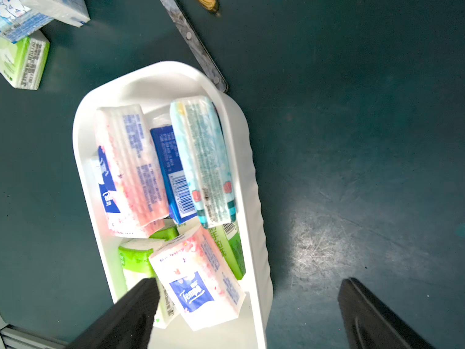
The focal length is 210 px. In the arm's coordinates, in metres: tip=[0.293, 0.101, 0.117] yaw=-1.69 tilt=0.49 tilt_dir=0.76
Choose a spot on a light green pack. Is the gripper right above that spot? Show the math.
Light green pack: pixel (20, 58)
Spot straight below the gripper: (292, 215)
Offset right in the image: about -0.345 m
Offset up in the image: about 0.160 m
Image right, in the arm's axes = (cos(yaw), sin(yaw)) = (cos(-1.69), sin(-1.69)) = (-0.119, -0.993)
Image up, in the arm's axes = (-sin(yaw), cos(yaw)) = (0.993, -0.119)
Move = offset right * image right + offset up * image up = -0.345 * (-0.119, -0.993) + 0.160 * (0.993, -0.119) = (0.200, 0.324) m
New position = tip + move = (0.293, 0.101) + (0.200, 0.324) = (0.493, 0.425) m
Length of the move = sqrt(0.200^2 + 0.324^2) = 0.381 m
Lined up (within 0.02 m)? 0.381 >= 0.02, so no
